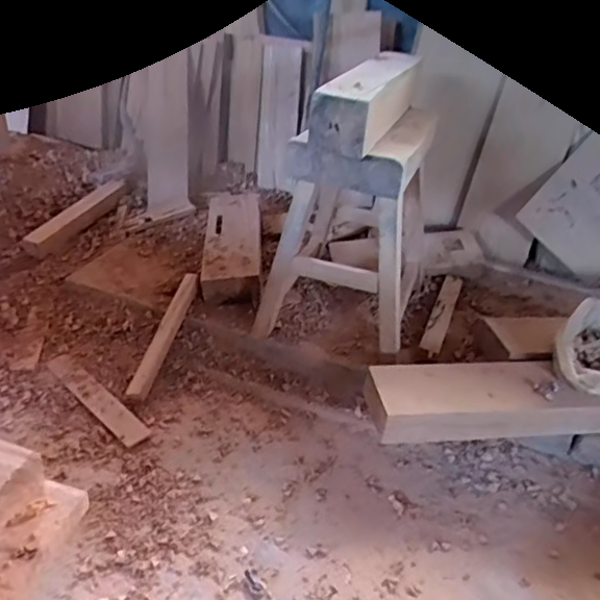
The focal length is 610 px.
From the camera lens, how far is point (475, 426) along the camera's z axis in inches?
47.34

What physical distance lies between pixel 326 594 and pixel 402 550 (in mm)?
161

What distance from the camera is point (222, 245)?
1613mm

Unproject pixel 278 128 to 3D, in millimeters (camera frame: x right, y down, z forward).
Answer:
(-70, -563, 2007)

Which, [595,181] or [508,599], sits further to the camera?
[595,181]

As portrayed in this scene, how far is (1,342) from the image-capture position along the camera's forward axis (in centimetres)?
147.3

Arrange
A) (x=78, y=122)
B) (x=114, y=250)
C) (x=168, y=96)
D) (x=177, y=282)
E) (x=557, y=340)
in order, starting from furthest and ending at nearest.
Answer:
1. (x=78, y=122)
2. (x=168, y=96)
3. (x=114, y=250)
4. (x=177, y=282)
5. (x=557, y=340)

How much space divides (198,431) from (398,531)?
45.5 cm

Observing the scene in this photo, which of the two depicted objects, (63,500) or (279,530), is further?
(279,530)

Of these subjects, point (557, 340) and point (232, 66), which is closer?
point (557, 340)

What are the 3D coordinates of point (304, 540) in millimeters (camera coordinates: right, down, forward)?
(8, 426, 1084)

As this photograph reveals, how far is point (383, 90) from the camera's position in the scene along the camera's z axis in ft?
3.86

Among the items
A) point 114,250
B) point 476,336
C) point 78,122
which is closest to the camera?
point 476,336

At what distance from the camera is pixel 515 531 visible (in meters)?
1.10

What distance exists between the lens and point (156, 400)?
1354 millimetres

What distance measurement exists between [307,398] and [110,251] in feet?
2.48

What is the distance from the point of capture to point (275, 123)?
2.01 meters

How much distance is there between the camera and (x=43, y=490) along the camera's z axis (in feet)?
1.29

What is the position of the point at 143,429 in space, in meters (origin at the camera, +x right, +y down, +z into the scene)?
(-0.327, 0.271, 1.273)

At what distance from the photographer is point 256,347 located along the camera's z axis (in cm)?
143.2

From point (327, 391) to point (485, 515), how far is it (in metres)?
0.41

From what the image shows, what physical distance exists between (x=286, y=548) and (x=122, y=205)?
1274 millimetres

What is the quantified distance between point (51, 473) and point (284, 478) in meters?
0.45
